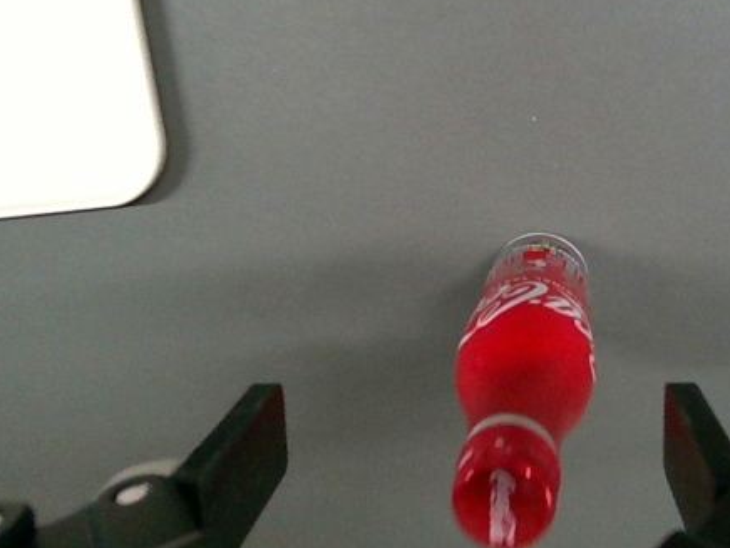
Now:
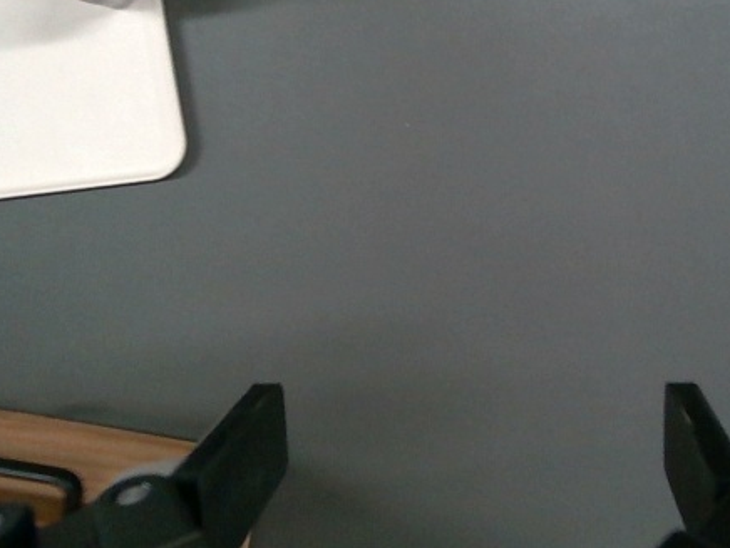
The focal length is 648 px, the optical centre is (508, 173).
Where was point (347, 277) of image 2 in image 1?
[444, 377]
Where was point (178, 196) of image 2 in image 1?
[168, 235]
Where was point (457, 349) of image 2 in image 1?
[630, 504]
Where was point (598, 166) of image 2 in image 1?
out of view
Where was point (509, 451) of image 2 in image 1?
out of view
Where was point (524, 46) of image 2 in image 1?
out of view
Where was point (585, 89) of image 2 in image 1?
out of view
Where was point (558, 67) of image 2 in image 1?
out of view
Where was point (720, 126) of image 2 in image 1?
out of view
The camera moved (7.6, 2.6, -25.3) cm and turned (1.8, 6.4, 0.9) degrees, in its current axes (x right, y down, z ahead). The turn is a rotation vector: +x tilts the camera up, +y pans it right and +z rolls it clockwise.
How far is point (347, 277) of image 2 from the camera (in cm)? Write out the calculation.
Same point in image 1: (444, 377)
Lens distortion: small
Without the rotation = (444, 377) rotated by (-1.8, -6.4, -0.9) degrees = (372, 405)
Parallax in y = 405 - 277 = 128 px
Pixels from centre = 405 - 173 = 232 px
Depth = (focal length * move down - pixels from centre * move ahead) / parallax = (648 * 2.6 - 232 * (-25.3)) / 128 = (1684.8 - (-5869.6)) / 128 = 7554.4 / 128 = 59.0 cm
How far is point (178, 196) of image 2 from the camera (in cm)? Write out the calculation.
Same point in image 1: (168, 235)
Lens distortion: small
Without the rotation = (168, 235) rotated by (-1.8, -6.4, -0.9) degrees = (69, 267)
Parallax in x = 69 - 178 = -109 px
Pixels from centre = 69 - 508 = -439 px
Depth = (focal length * move right - pixels from centre * move ahead) / parallax = (648 * 7.6 - (-439) * (-25.3)) / (-109) = (4924.8 - 11106.7) / (-109) = -6181.9 / (-109) = 56.7 cm
